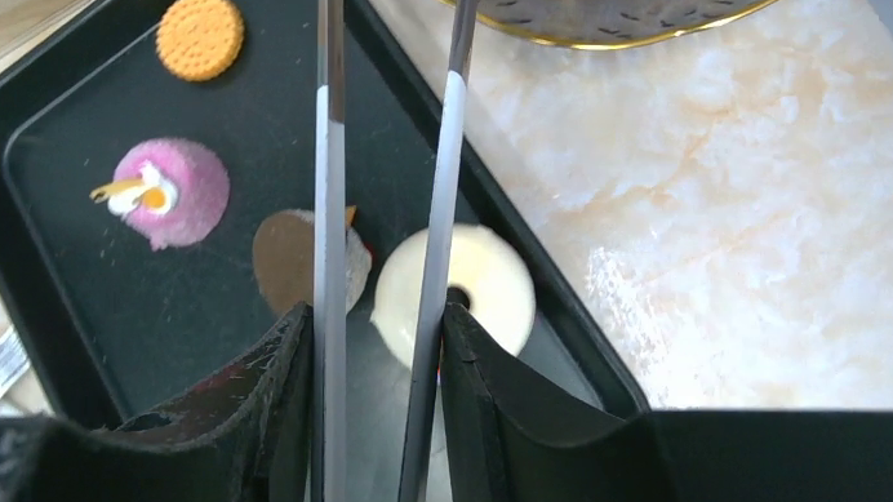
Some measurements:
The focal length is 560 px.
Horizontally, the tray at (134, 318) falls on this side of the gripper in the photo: left
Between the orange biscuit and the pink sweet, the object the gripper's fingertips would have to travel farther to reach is the orange biscuit.
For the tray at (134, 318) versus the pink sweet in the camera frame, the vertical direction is down.
